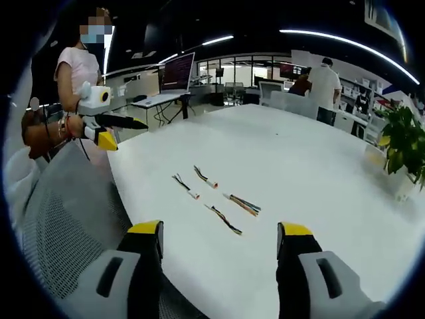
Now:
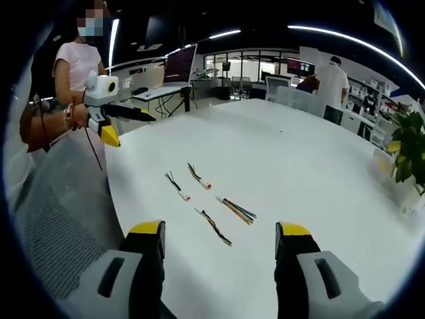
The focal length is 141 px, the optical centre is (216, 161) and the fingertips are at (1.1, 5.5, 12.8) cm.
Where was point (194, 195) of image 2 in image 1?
[203, 193]
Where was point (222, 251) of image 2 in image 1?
[231, 241]
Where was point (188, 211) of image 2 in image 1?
[198, 208]
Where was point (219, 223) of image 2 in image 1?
[228, 216]
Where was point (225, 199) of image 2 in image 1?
[232, 195]
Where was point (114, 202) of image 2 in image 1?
[124, 204]
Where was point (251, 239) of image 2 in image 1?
[258, 229]
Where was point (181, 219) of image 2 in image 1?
[191, 215]
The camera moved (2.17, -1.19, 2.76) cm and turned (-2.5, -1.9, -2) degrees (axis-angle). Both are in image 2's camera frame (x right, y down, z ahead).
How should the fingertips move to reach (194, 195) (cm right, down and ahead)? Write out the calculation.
Match in image 1: (203, 193)
Lens distortion: small
Without the rotation = (203, 193) rotated by (2.5, 1.9, 2) degrees = (207, 186)
Parallax in x = 207 − 194 = 13 px
Pixels from centre = 207 − 216 = -9 px
Depth = (focal length × move right − pixels from centre × move ahead) / parallax = (141 × 2.17 − (-9) × 2.76) / 13 = (305.97 − (-24.84)) / 13 = 330.81 / 13 = 25.4 cm
Right of the camera = (x − centre x) × depth / focal length = (194 − 216) × 25.4 / 141 = -4.0 cm
Down from the camera = (y − centre y) × depth / focal length = (195 − 161) × 25.4 / 141 = 6.1 cm
From the fingertips = (right, down, depth) − fingertips = (-4.0, 6.1, 25.4) − (1.1, 5.5, 12.8) = (-5.1, 0.6, 12.6) cm
If I closed now, would that point be between the fingertips? no
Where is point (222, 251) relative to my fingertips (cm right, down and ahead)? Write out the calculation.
Match in image 1: (231, 241)
Lens distortion: too large to triangulate
Depth by eye ≈ 17.3 cm
Right of the camera ≈ 0.7 cm
Down from the camera ≈ 13.0 cm
From the fingertips = (right, down, depth) − fingertips = (0.7, 13.0, 17.3) − (1.1, 5.5, 12.8) = (-0.4, 7.5, 4.5) cm
If I closed now, would that point be between the fingertips? no
